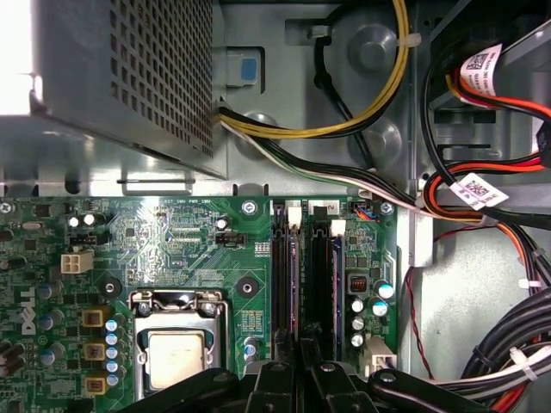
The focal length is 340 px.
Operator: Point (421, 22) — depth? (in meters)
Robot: about 0.183 m
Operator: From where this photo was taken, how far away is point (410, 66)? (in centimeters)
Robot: about 18.7 cm
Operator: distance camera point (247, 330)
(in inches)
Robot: about 7.2 in
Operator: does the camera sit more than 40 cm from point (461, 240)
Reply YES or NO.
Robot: NO
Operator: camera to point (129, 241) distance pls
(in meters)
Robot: about 0.184 m
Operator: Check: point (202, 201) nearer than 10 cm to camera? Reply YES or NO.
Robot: NO
